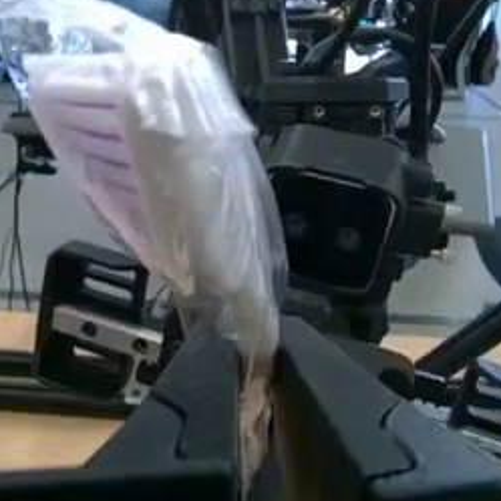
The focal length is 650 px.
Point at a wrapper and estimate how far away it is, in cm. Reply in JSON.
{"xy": [123, 85], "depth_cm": 9.5}
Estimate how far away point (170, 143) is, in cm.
9.3
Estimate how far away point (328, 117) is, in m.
0.277
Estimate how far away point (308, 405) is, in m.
0.077
